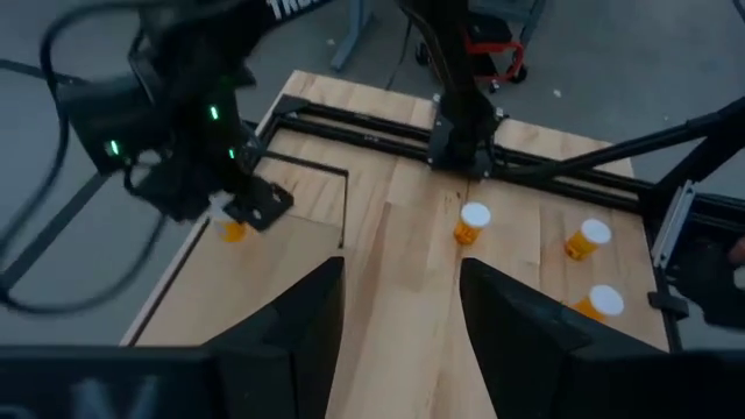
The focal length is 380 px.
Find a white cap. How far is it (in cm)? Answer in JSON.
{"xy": [607, 300], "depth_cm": 52.4}
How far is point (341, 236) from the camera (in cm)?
58.0
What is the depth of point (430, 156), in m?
0.718
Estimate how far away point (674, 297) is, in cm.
60.2
